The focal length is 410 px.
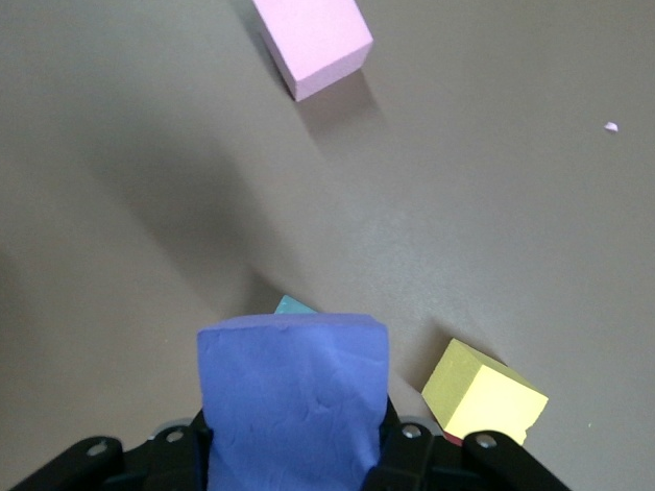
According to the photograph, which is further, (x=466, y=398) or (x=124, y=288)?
(x=124, y=288)

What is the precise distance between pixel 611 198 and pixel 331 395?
35.3cm

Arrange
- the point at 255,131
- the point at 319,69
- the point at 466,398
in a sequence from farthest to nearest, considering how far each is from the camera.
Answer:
the point at 255,131 > the point at 466,398 > the point at 319,69

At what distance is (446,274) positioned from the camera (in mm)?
347

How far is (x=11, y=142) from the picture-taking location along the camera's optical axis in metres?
0.307

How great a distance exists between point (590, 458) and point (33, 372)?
50.1cm

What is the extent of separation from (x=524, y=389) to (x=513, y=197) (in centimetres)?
15.6

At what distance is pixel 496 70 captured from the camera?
1.088ft

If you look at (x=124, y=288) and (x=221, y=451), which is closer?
(x=221, y=451)

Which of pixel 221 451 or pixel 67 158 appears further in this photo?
pixel 67 158

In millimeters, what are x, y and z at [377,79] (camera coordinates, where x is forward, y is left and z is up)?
(326, -40, 134)

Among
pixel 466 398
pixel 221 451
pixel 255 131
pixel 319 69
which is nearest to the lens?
pixel 221 451

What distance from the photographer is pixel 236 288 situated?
1.098ft

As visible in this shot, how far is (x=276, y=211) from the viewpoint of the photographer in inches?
13.01

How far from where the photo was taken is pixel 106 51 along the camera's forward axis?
305 mm

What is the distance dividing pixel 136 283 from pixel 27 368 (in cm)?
11.4

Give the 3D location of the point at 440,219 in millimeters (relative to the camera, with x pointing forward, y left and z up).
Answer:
(342, -96, 22)

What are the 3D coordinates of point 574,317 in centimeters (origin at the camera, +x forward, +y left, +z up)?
(36.0, -22.2, -6.5)

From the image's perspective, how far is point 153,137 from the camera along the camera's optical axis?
315 mm

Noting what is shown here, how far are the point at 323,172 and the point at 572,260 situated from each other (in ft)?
0.762

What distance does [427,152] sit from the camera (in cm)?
33.5

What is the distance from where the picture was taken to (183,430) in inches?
4.58
